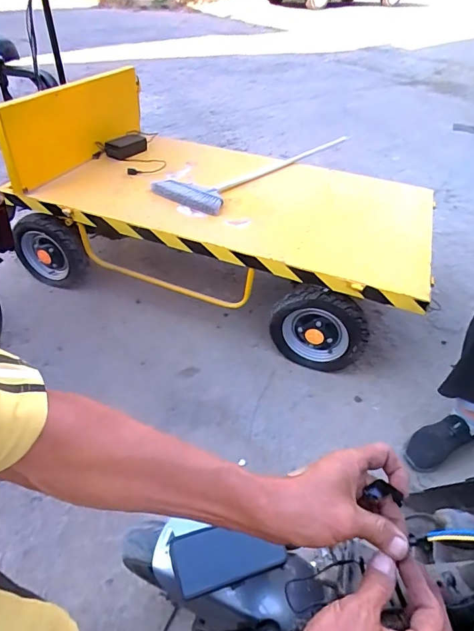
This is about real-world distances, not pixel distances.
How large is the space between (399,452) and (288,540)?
964mm

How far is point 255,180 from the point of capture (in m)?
1.564

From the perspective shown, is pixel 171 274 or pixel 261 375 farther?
pixel 171 274

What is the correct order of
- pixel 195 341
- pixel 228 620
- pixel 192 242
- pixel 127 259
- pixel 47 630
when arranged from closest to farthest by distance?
pixel 47 630 → pixel 228 620 → pixel 192 242 → pixel 195 341 → pixel 127 259

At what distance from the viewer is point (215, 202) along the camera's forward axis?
1.358 metres

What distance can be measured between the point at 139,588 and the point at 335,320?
84.3cm

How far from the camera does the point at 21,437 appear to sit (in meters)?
0.357

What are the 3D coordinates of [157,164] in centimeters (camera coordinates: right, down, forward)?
(-31.0, -58.5, 157.3)

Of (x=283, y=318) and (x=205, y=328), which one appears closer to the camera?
(x=283, y=318)

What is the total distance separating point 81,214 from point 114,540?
937mm

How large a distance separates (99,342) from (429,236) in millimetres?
1204

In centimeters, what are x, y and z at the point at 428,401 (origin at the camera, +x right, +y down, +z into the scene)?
(61.1, 27.2, 134.1)

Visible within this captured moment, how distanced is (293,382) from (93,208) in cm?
86.2

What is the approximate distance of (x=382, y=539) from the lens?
36.9cm

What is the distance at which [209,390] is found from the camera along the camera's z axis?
1.342 m

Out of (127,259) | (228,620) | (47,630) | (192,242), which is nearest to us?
(47,630)

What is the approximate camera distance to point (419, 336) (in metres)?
1.543

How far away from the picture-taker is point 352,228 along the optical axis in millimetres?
1502

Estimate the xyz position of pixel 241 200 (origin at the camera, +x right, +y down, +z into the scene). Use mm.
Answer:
(14, -408, 1438)

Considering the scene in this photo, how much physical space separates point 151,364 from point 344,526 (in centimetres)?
110.5

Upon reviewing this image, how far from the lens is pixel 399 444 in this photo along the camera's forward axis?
1224mm

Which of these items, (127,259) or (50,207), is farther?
(127,259)

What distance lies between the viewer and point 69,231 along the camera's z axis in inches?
56.69
